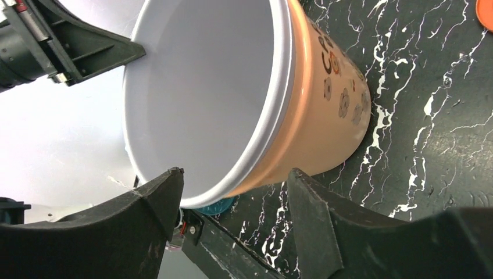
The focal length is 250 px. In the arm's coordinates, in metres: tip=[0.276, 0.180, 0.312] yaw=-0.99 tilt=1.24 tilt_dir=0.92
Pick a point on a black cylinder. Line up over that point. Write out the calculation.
Black cylinder: at (21, 70)
Where the gripper would land: (384, 187)
Gap right in the image ~ -0.240 m
Gap up in the image ~ 0.124 m
Image right, in the arm's axes = (cos(yaw), sin(yaw)) = (cos(-0.99), sin(-0.99)) = (0.549, -0.836)
Image up, in the arm's axes = (-sin(yaw), cos(yaw)) = (0.836, 0.549)
Move = gap right * image right + gap up * image up = -0.240 * (0.549, -0.836) + 0.124 * (0.836, 0.549) = (-0.028, 0.269) m
Goal = tip + move = (0.276, 0.180) + (-0.028, 0.269) = (0.248, 0.449) m
Length of the move = sqrt((-0.028)**2 + 0.269**2) = 0.270 m
Lined up before the move (within 0.02 m)? 0.270 >= 0.02, so no
